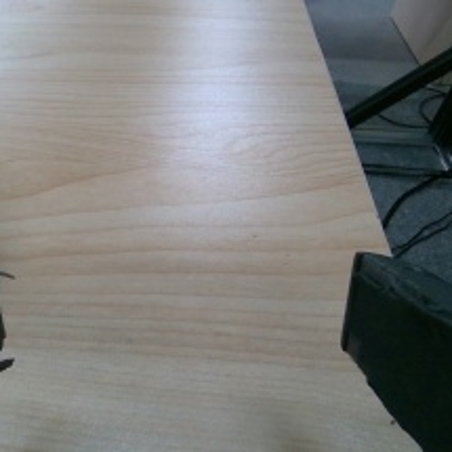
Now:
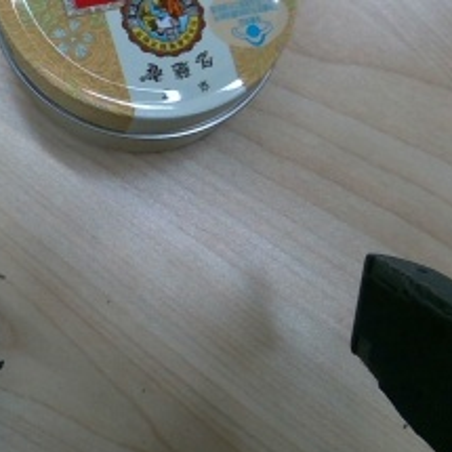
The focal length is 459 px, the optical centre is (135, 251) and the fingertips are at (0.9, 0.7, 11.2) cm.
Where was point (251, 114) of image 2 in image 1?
out of view
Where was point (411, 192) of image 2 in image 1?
[138, 233]
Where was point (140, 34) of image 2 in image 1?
out of view
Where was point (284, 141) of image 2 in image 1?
[23, 249]
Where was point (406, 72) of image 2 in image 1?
[95, 174]
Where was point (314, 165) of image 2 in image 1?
[53, 251]
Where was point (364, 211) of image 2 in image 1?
[109, 260]
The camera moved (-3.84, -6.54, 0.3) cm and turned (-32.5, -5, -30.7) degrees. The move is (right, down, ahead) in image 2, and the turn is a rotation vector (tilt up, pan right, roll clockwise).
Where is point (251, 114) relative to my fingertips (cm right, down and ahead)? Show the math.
In image 1: out of view, so can't triangulate
Depth by eye: about 12.4 cm
Right of the camera = (x - centre x) * depth / focal length = (251 - 135) * 12.4 / 459 = 3.1 cm
Down from the camera = (y - centre y) * depth / focal length = (114 - 251) * 12.4 / 459 = -3.7 cm
Offset = (right, down, depth) - fingertips = (3.1, -3.7, 12.4) - (0.9, 0.7, 11.2) = (2.2, -4.4, 1.2) cm
If I closed now, would that point be between the fingertips? no
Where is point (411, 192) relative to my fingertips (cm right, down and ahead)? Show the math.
In image 1: (138, 233)
Lens distortion: small
With the camera's turn undone = (138, 233) rotated by (32.5, 5, 30.7) degrees = (272, -35)
Parallax in y = -35 - 192 = -227 px
Pixels from centre = -35 - 251 = -286 px
Depth = (focal length * move down - pixels from centre * move ahead) / parallax = (459 * (-6.54) - (-286) * 0.3) / (-227) = (-3001.86 - (-85.8)) / (-227) = -2916.06 / (-227) = 12.8 cm
Right of the camera = (x - centre x) * depth / focal length = (411 - 135) * 12.8 / 459 = 7.7 cm
Down from the camera = (y - centre y) * depth / focal length = (192 - 251) * 12.8 / 459 = -1.6 cm
Offset = (right, down, depth) - fingertips = (7.7, -1.6, 12.8) - (0.9, 0.7, 11.2) = (6.8, -2.3, 1.6) cm
If I closed now, would that point be between the fingertips? no
